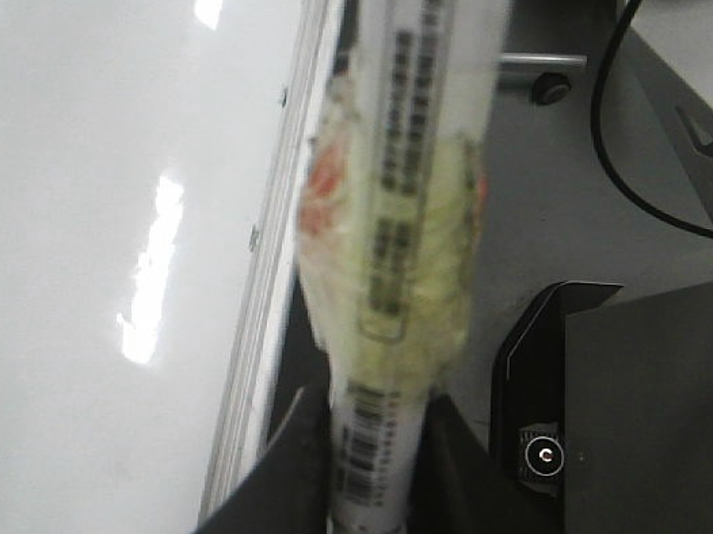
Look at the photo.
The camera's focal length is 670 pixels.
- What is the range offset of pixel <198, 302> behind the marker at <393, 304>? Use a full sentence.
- From the camera, pixel <198, 302> is more distant than the marker at <393, 304> by 7.3 inches.
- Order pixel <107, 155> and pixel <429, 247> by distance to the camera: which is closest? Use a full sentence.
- For pixel <107, 155> versus pixel <429, 247>, closer to the camera is pixel <429, 247>.
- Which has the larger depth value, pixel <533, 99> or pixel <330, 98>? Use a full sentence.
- When pixel <533, 99> and pixel <330, 98> are compared by camera distance, the farther is pixel <533, 99>.
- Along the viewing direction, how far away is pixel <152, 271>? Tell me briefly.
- The depth at pixel <152, 271> is 10.0 inches.
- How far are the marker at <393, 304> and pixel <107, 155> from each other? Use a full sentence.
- The marker at <393, 304> and pixel <107, 155> sit about 8.2 inches from each other.
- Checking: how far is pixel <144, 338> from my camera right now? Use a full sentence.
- Seen from the camera, pixel <144, 338> lies at a depth of 9.8 inches.
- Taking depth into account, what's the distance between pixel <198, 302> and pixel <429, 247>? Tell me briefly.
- Straight-line distance, pixel <198, 302> to pixel <429, 247>: 8.0 inches.
